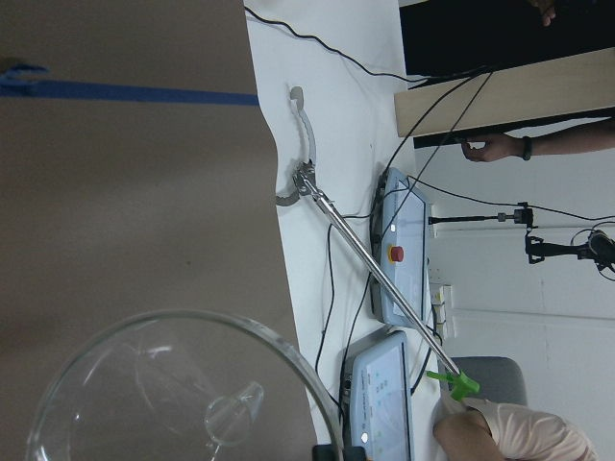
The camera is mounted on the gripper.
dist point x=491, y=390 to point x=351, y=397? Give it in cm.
87.9 centimeters

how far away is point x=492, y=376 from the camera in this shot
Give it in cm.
140.8 centimeters

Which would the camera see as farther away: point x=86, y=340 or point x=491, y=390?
point x=491, y=390

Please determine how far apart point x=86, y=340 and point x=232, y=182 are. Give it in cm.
16.2 centimeters

